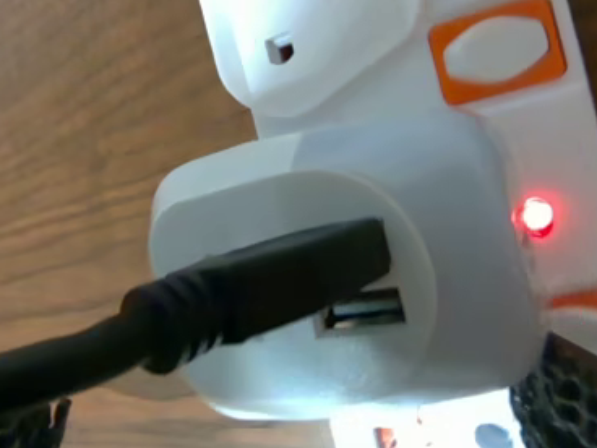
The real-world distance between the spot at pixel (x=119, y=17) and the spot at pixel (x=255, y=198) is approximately 4.7 inches.
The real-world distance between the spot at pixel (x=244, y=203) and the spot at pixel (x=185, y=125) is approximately 3.4 inches.
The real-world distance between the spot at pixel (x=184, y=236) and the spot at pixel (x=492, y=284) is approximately 2.1 inches.
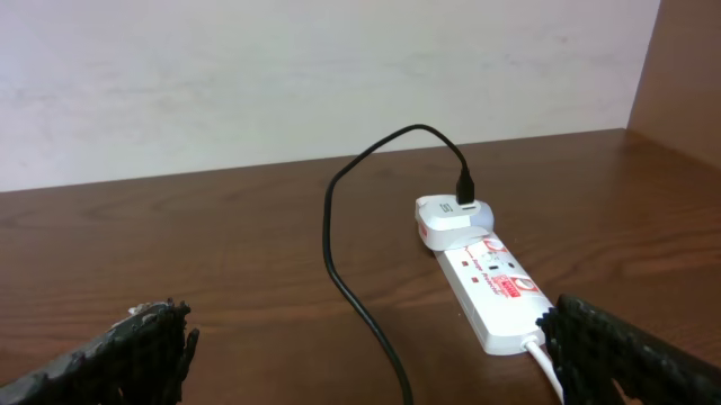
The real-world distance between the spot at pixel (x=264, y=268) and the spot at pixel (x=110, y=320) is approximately 5.7 inches.
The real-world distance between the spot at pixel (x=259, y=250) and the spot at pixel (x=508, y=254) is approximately 10.4 inches.
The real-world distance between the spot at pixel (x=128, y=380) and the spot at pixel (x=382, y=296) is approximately 11.2 inches.
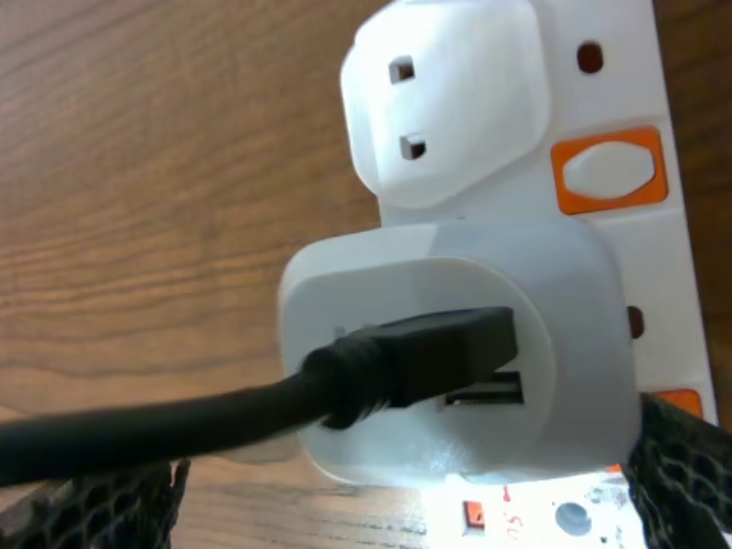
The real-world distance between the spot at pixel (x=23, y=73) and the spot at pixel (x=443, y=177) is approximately 9.4 inches.
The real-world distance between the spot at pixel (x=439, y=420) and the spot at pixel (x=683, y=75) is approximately 3.9 inches.
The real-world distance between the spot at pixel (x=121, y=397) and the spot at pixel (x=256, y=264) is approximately 4.0 inches.
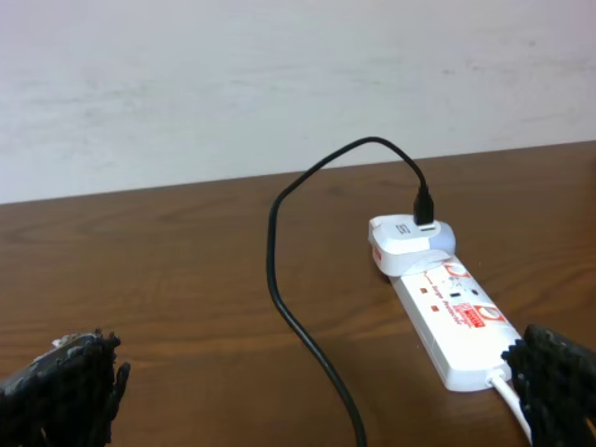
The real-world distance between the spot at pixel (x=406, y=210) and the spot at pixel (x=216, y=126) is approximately 11.6 inches.
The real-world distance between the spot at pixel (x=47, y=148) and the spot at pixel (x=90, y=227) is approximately 5.9 inches.
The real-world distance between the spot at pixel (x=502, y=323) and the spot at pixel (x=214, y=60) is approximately 18.3 inches.
